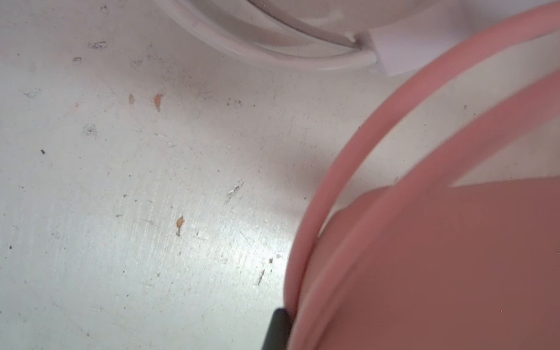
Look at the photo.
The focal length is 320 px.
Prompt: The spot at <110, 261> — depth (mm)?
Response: 181 millimeters.

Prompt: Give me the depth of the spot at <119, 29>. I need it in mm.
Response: 150 millimeters.

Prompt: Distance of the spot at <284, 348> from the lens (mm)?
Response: 79 millimeters.

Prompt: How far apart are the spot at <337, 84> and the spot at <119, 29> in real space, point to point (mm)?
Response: 112 millimeters.

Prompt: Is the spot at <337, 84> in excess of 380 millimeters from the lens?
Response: No.

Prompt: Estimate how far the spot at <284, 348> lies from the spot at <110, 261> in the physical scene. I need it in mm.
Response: 138 millimeters.

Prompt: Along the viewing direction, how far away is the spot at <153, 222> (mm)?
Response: 178 millimeters.

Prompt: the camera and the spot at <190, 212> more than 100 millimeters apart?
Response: Yes.

